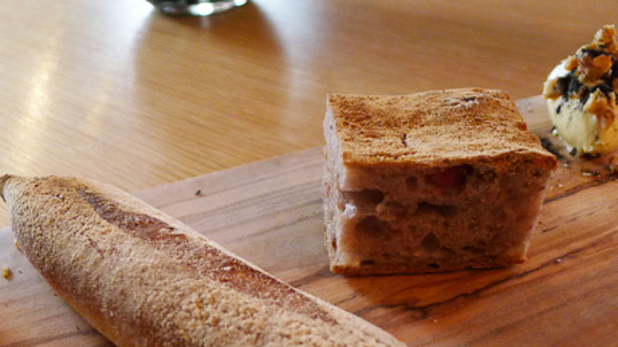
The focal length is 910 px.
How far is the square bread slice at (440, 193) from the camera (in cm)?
25.9
